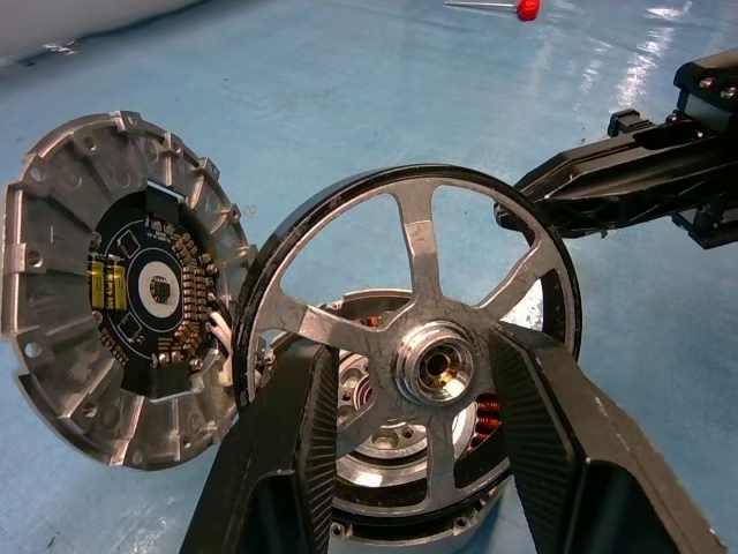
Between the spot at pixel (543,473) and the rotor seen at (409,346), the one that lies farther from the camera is the rotor seen at (409,346).
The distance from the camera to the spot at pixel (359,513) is 109 millimetres.
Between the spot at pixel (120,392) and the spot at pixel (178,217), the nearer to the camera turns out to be the spot at pixel (120,392).
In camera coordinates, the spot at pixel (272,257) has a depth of 87 millimetres.
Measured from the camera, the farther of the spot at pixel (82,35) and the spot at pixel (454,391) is the spot at pixel (82,35).
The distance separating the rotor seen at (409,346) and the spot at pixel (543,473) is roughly 34 millimetres.
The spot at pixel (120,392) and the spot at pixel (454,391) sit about 77 millimetres from each other.
